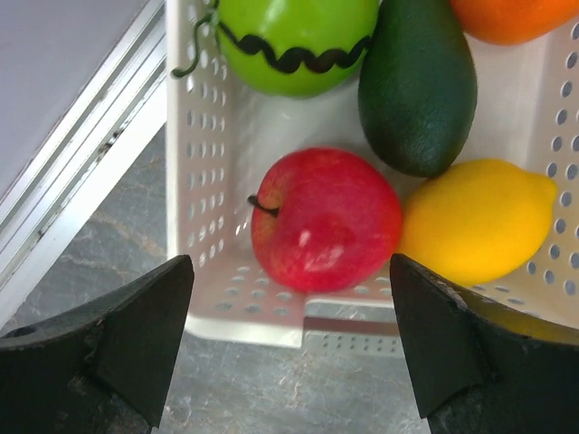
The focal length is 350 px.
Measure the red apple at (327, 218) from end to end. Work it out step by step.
True size ≈ 7.8 cm
Edges: (251, 224), (401, 213)
Size in the image = √((401 − 251)² + (224 − 213)²) = 150 px
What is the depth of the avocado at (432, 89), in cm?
17.5
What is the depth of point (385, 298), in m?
0.179
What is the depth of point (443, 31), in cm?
16.8
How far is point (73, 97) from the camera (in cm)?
23.3
